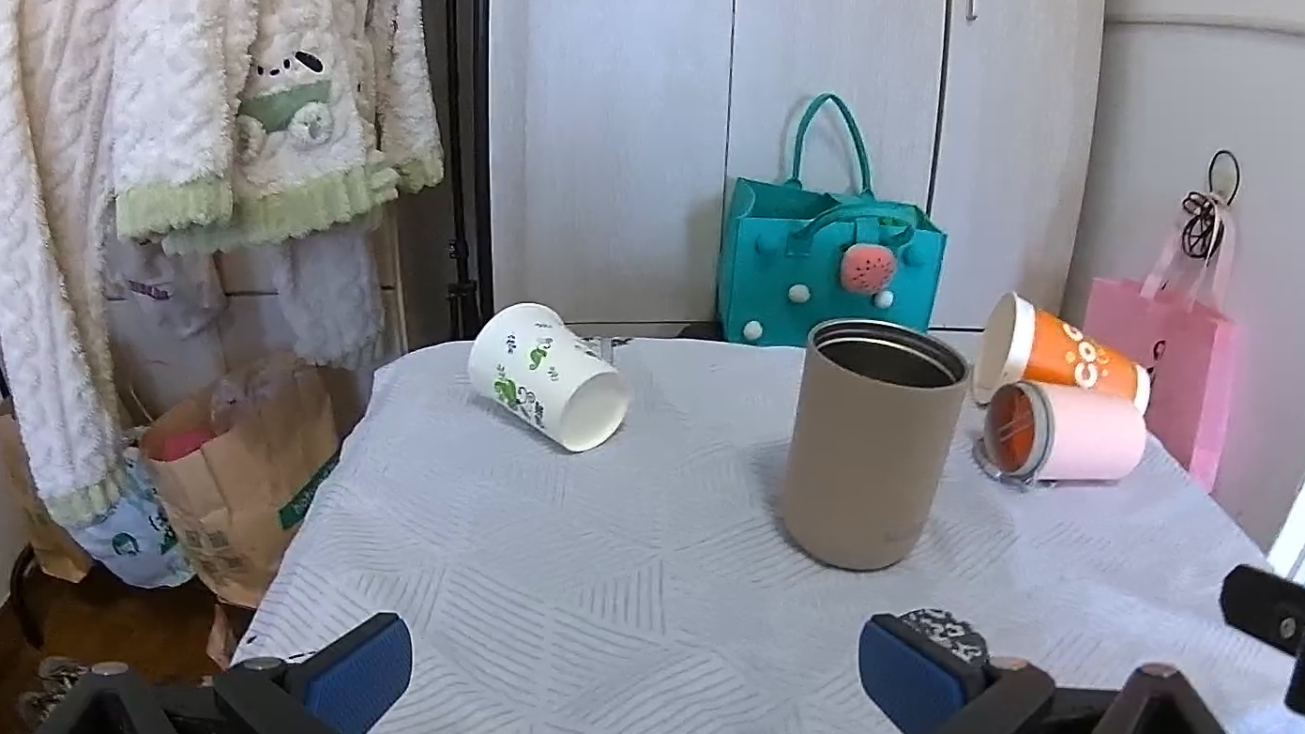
If I poke the beige tumbler on its left side, will it slide toward the centre of the photo? -> no
Is the orange cup at (x=1028, y=344) lost if only the left half of the frame is kept? -> yes
Pushing it toward the image centre, which direction does the orange cup at (x=1028, y=344) go: left or right? -> left
Which half of the frame is the better place to drop a tool that must not touch the beige tumbler, left or right? -> left
